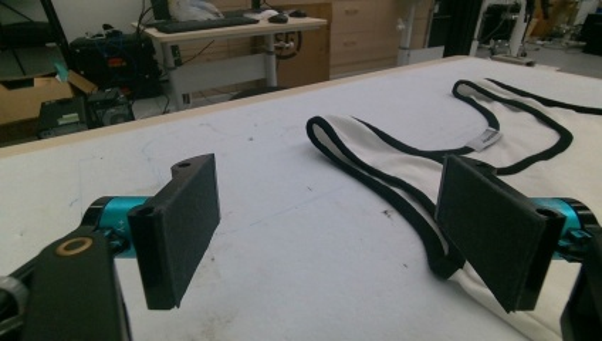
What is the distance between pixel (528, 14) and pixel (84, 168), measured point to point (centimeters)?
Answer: 374.6 centimetres
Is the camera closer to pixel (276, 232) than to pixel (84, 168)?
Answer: Yes
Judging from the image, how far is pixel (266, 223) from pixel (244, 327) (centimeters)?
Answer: 7.0 centimetres
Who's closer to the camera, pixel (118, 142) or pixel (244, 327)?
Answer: Pixel (244, 327)
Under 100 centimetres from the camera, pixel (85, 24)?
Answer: No
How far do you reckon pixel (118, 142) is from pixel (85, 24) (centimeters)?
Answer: 222.9 centimetres
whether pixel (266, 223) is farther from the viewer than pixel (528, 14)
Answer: No
